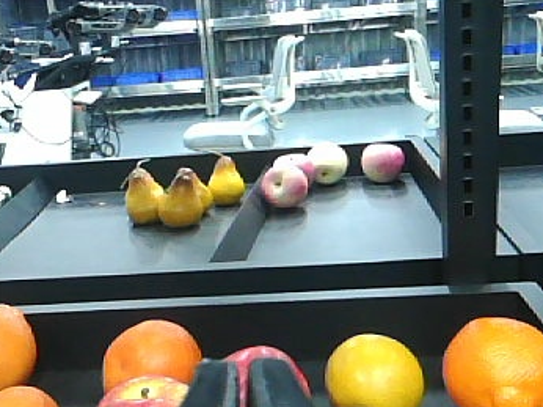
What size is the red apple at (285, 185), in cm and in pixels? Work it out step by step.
True span ≈ 8.6 cm
Endpoints: (259, 185), (308, 185)
Span in the image = 308 − 259 = 49 px
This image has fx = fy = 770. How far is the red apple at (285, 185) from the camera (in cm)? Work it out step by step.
Depth = focal length × true span / span in the image = 770 × 8.6 / 49 = 135.1 cm
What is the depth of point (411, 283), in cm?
89.2
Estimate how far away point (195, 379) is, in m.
0.105
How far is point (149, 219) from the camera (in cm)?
135.4
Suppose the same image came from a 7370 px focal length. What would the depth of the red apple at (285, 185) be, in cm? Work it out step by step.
Depth = focal length × true span / span in the image = 7370 × 8.6 / 49 = 1293.5 cm
